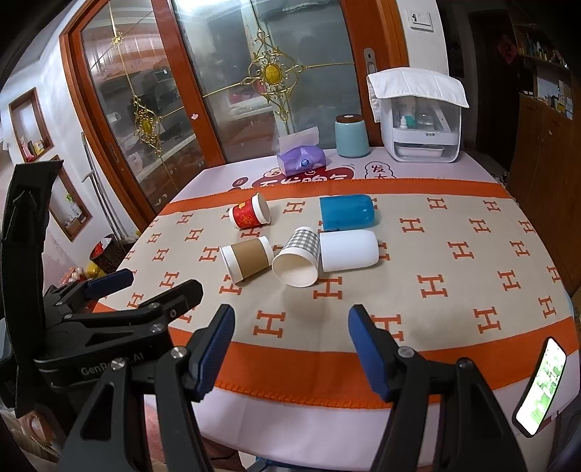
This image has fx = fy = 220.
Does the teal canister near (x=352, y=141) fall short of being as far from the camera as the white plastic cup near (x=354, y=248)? No
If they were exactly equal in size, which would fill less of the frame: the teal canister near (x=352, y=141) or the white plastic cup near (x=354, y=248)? The teal canister
